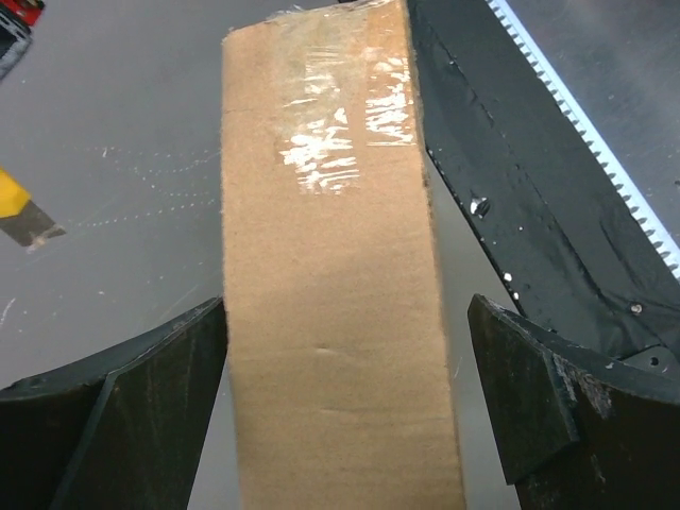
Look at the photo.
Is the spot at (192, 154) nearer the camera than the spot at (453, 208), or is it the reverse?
the spot at (453, 208)

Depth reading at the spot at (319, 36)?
12.9 cm

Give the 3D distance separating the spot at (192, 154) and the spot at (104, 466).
42.1 cm

